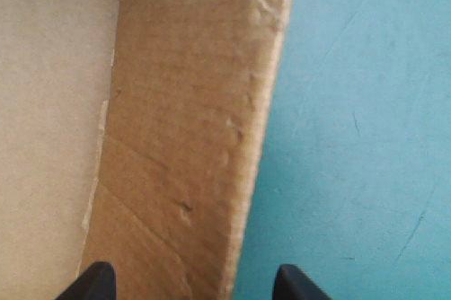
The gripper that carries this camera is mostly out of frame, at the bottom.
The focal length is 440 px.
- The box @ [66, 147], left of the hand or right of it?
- It's left for the box @ [66, 147].
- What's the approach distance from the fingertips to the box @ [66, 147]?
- Approx. 4.0 inches.
